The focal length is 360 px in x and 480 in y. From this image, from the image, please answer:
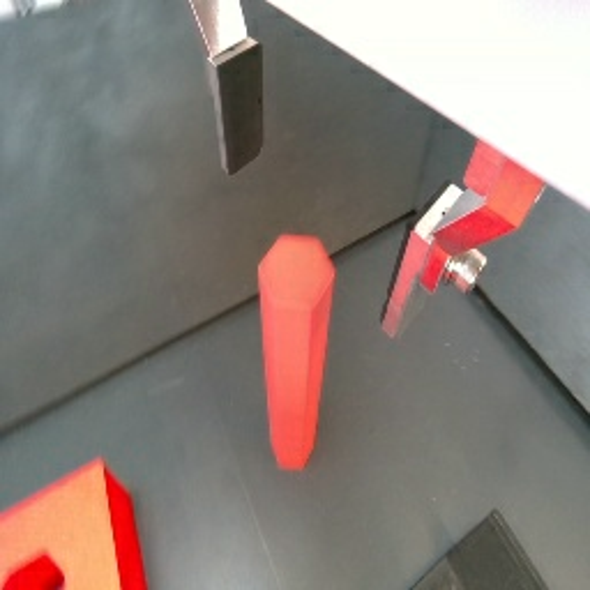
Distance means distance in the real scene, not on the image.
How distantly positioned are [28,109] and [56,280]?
0.307ft

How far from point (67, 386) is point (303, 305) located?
0.750 ft

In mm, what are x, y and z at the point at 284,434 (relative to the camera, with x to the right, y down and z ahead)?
(-2, 65, 230)

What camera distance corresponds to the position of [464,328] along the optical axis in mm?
321

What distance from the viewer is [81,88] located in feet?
0.878

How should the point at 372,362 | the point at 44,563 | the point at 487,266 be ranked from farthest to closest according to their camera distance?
1. the point at 487,266
2. the point at 372,362
3. the point at 44,563

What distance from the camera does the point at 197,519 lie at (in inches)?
9.75

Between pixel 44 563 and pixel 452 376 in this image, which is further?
pixel 452 376

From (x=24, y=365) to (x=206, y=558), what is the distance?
17.5cm

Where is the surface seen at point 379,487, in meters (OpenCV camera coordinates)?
(0.065, 0.102, 0.258)

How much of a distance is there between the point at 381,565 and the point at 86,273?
0.266 meters

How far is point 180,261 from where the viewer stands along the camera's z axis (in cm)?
30.4

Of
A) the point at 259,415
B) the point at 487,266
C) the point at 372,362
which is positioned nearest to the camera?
the point at 259,415

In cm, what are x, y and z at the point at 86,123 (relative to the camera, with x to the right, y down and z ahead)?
(-15.3, -9.9, 27.1)

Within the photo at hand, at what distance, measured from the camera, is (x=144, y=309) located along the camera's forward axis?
29.7 centimetres

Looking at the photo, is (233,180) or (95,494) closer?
(95,494)

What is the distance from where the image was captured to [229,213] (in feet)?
1.031

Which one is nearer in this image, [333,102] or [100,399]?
[100,399]

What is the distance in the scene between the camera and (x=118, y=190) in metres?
0.282

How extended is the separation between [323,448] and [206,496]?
0.292 ft

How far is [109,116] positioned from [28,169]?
0.210 feet

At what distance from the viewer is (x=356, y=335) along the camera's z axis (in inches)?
12.52

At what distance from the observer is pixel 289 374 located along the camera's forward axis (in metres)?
0.183
